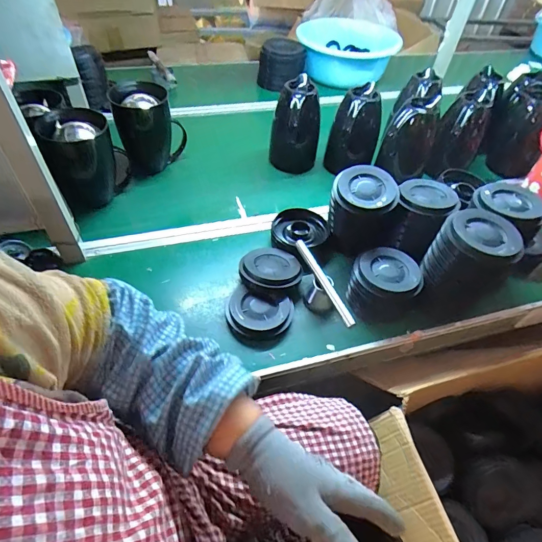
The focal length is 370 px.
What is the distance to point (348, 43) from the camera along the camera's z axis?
1458 millimetres

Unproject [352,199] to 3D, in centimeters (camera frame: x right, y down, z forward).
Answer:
(15.4, -13.4, 68.9)

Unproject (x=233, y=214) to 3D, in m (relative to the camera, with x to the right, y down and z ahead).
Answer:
(-0.084, -0.128, 0.836)

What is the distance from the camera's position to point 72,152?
749mm

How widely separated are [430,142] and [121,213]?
2.487 ft

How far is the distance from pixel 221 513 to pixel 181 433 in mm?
181

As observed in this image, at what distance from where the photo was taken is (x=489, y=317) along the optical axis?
2.363 feet

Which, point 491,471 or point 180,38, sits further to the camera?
point 180,38

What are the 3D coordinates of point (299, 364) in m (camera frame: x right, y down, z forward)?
(0.049, 0.161, 0.630)

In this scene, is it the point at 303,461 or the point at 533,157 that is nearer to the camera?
the point at 303,461

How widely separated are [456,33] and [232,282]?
126.3cm

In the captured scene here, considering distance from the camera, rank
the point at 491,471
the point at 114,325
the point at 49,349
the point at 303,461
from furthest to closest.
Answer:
the point at 491,471 → the point at 114,325 → the point at 303,461 → the point at 49,349

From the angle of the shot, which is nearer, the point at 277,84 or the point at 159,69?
the point at 159,69

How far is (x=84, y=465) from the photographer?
0.232m

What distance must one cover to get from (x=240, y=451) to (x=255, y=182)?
836 millimetres

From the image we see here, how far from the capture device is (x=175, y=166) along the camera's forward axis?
101.4 cm

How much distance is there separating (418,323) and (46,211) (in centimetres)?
72.3

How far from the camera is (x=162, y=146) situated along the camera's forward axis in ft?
3.178

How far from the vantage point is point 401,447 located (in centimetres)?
58.7

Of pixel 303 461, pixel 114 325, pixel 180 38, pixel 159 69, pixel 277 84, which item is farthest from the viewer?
pixel 180 38

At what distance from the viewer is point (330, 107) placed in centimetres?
121.3

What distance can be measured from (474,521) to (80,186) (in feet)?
3.377

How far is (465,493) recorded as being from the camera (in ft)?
2.186
